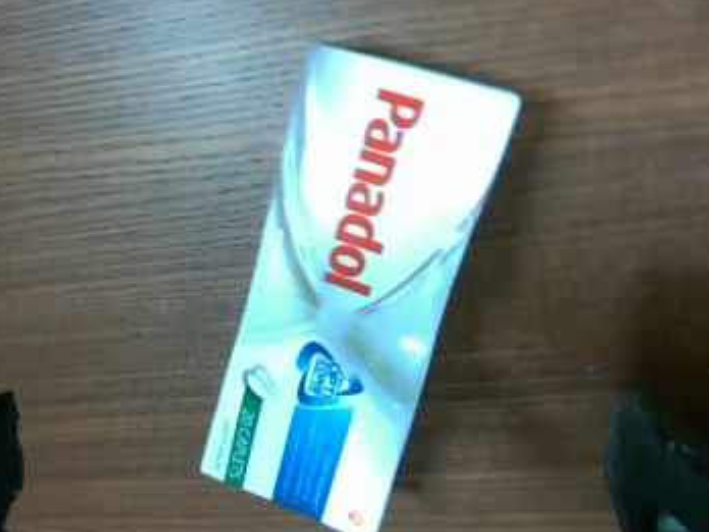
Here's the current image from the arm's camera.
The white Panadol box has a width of 46 mm.
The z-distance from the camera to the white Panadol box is 148 mm.
